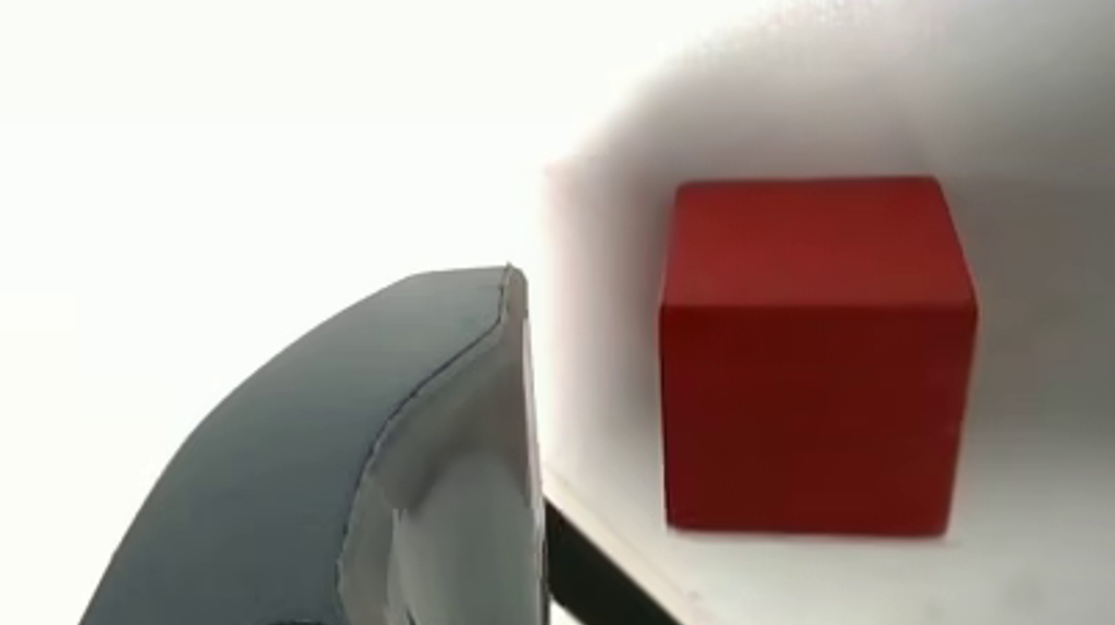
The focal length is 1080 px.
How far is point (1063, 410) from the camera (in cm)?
18.4
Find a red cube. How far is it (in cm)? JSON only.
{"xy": [817, 352], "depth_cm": 14.2}
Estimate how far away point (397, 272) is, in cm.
19.4
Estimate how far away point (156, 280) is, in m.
0.20
